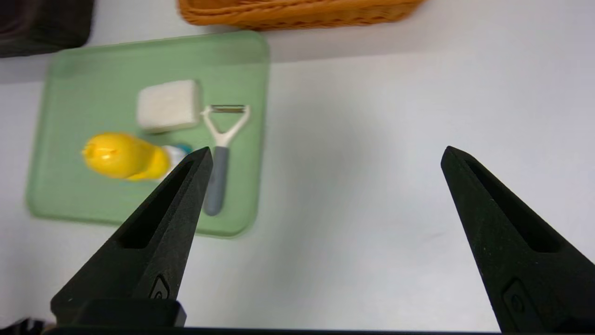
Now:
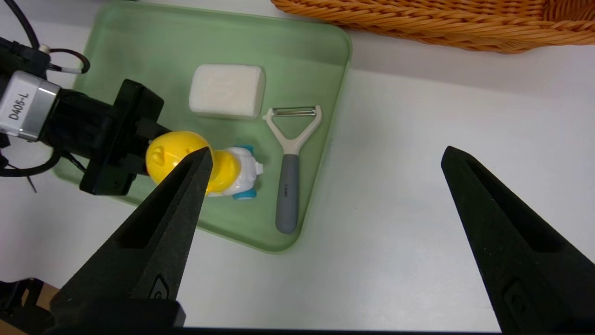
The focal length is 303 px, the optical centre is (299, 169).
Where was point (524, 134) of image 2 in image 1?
[423, 85]
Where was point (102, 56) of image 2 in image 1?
[58, 101]
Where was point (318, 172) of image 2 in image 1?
[259, 158]
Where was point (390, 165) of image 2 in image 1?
[318, 137]
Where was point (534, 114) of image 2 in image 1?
[427, 67]
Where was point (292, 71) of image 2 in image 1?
[222, 77]
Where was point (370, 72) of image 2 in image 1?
[287, 63]
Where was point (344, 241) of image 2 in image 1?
[292, 213]
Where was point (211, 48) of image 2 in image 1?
[151, 73]
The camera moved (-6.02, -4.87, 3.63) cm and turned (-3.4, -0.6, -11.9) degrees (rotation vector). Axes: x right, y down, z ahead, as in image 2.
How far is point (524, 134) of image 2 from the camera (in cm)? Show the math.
In image 1: (423, 85)
Lens distortion: small
Corrected for the turn = (423, 85) rotated by (3.4, 0.6, 11.9) degrees = (446, 94)
Shift in x = 446 - 524 = -78 px
Pixels from centre = 446 - 299 = 147 px
Depth = (focal length * move right - pixels from centre * move ahead) / shift = (303 * (-6.02) - 147 * 3.63) / (-78) = (-1824.06 - 533.61) / (-78) = -2357.67 / (-78) = 30.2 cm
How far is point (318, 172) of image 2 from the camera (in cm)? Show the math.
In image 1: (259, 158)
Lens distortion: small
Corrected for the turn = (259, 158) rotated by (3.4, 0.6, 11.9) degrees = (267, 132)
Shift in x = 267 - 318 = -51 px
Pixels from centre = 267 - 299 = -32 px
Depth = (focal length * move right - pixels from centre * move ahead) / shift = (303 * (-6.02) - (-32) * 3.63) / (-51) = (-1824.06 - (-116.16)) / (-51) = -1707.9 / (-51) = 33.5 cm
